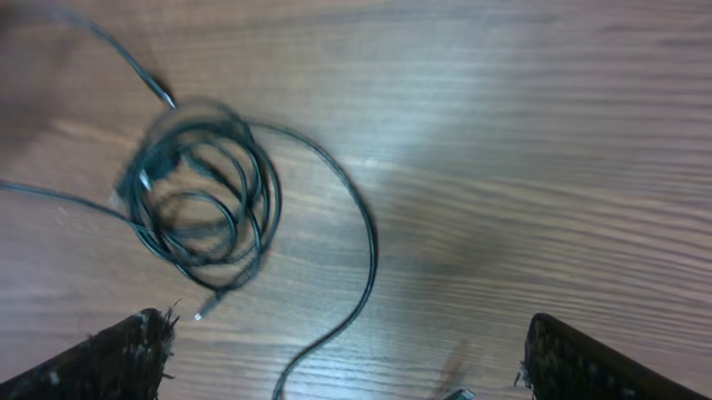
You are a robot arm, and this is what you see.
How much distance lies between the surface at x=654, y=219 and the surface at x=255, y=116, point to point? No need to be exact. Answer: 32 cm
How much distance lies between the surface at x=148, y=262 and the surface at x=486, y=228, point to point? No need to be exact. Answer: 30 cm
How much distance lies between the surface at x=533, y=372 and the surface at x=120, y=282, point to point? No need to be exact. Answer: 37 cm
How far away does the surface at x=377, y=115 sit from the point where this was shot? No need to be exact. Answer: 28 cm
